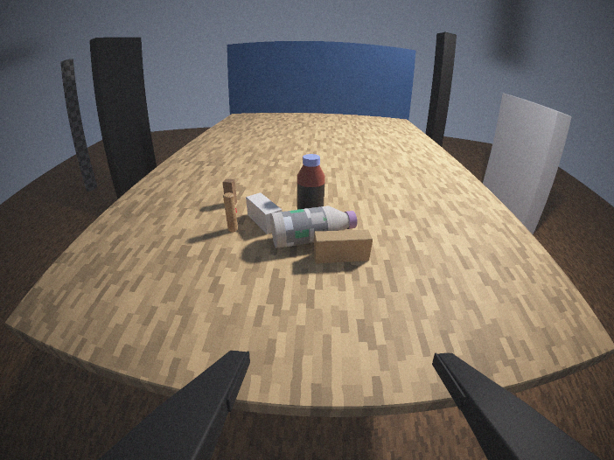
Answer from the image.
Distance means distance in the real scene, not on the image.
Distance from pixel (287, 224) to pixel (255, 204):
3.9 in
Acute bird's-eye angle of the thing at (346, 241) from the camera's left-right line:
4°
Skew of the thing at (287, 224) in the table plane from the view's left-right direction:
16°
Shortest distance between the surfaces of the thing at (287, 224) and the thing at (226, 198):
2.5 in
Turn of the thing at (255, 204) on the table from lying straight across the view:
55°
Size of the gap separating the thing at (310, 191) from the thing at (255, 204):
1.8 in
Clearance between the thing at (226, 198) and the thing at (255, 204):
1.3 in
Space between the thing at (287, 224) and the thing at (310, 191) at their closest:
1.0 in
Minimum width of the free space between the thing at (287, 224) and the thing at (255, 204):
0.3 in
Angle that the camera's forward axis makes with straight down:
57°
